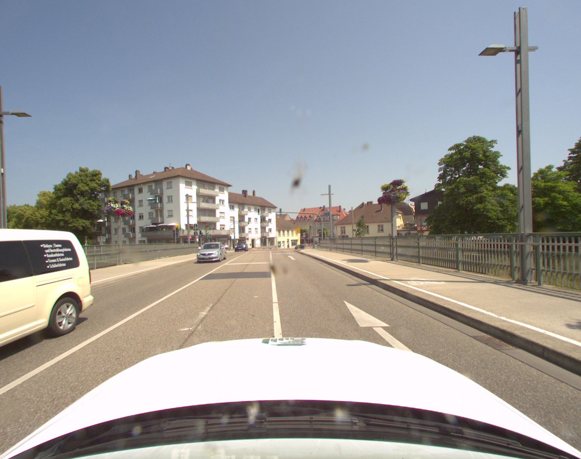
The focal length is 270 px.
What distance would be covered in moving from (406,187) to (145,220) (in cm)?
5629

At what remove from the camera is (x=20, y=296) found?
3619 millimetres

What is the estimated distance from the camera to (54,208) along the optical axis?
5932 centimetres

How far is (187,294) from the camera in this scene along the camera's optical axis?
746 cm

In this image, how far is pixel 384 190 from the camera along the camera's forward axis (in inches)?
613

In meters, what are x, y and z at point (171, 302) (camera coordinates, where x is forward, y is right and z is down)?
(6.63, -2.99, 1.79)

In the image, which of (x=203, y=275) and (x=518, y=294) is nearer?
(x=518, y=294)

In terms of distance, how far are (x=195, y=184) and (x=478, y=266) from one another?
178 feet

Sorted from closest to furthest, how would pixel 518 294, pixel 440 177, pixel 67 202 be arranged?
pixel 518 294, pixel 440 177, pixel 67 202

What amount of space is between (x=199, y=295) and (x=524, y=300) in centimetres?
733

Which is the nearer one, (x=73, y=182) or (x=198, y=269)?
(x=198, y=269)

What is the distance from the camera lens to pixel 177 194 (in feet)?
172

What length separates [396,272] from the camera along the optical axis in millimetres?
10127

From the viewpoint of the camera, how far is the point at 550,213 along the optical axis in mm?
31717

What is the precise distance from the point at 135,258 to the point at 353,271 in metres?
15.4

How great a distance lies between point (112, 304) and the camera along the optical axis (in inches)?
255

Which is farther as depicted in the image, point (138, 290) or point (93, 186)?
point (93, 186)

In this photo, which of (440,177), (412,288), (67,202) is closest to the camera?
(412,288)

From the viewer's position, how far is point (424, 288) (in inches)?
281

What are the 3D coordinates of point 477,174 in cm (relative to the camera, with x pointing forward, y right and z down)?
(3167, 2109, -614)

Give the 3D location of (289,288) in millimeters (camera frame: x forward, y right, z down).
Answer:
(8022, -44, 1739)

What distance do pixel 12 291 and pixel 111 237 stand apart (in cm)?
7044

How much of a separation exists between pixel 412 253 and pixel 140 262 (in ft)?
58.6
